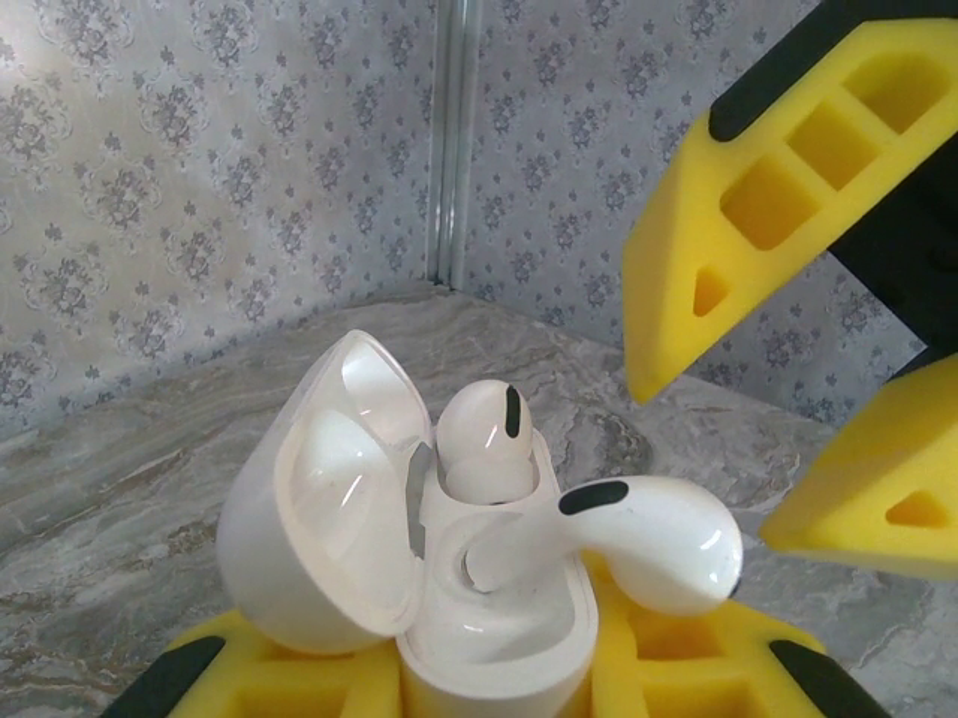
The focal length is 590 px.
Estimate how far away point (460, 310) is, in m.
0.75
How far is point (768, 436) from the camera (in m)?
0.57
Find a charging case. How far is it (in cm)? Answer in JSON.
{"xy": [345, 537], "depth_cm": 6.1}
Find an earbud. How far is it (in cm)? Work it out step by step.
Location: (666, 537)
Endpoints: (494, 525), (741, 554)
Apparent span = √((741 - 494)² + (554 - 525)²) = 249 px
Real span ≈ 2.8 cm
Distance from the camera = focal length × real span / apparent span = 590 × 2.8 / 249 = 6.6 cm
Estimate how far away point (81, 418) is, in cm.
48.7
